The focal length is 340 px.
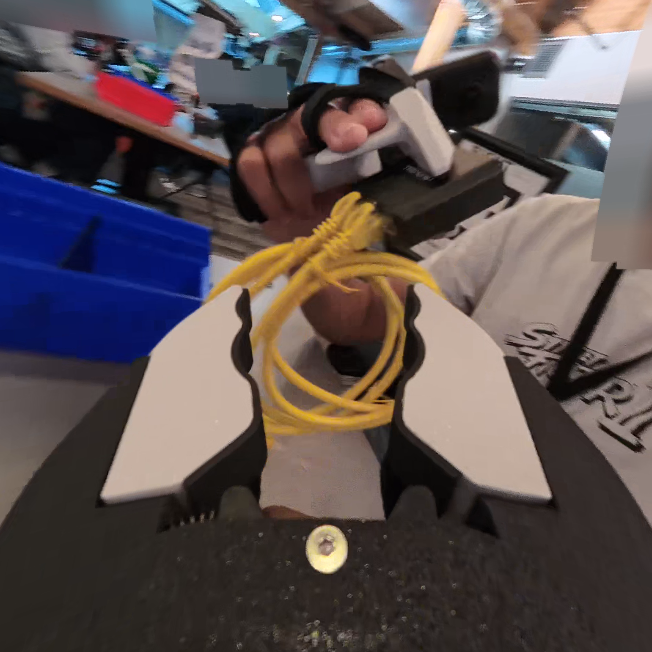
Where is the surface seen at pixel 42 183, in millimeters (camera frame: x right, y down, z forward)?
(-337, -172, 407)

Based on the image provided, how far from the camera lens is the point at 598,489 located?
6.1cm

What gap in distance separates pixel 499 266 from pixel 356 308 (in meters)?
0.196

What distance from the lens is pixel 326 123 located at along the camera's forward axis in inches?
6.84

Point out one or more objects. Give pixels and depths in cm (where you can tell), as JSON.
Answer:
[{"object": "switch", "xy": [444, 196], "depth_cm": 14.0}, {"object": "blue bin", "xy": [58, 257]}]

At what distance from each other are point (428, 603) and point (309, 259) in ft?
0.460

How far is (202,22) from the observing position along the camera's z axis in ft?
6.648

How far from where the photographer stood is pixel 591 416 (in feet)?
1.140

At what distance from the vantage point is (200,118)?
1.827m

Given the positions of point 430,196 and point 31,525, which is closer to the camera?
point 31,525

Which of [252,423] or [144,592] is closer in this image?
[144,592]

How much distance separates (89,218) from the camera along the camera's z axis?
43.7 cm

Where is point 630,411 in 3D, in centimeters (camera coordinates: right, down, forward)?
(29.1, 7.9, 32.2)

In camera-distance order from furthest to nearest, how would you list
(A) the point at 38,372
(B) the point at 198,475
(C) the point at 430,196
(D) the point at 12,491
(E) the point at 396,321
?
(A) the point at 38,372 → (D) the point at 12,491 → (E) the point at 396,321 → (C) the point at 430,196 → (B) the point at 198,475

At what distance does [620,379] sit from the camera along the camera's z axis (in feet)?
1.090

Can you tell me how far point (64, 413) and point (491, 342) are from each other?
0.338 meters

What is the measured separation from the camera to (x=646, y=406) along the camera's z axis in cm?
31.3

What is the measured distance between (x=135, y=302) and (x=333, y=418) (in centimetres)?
22.9
